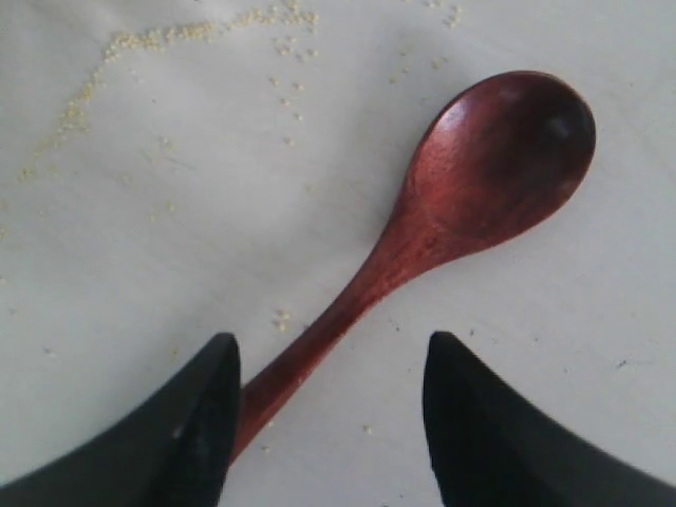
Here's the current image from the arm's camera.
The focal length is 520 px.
Looking at this frame, how far are the fingertips from the wooden spoon seen at (496,158)?
A. 14cm B. 8cm
Answer: B
